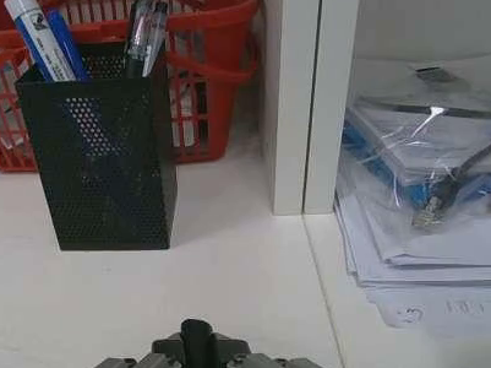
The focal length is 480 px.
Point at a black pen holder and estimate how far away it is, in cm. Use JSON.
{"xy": [99, 131], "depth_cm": 25.7}
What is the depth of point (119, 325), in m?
0.25
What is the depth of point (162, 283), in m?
0.28
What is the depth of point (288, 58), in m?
0.26
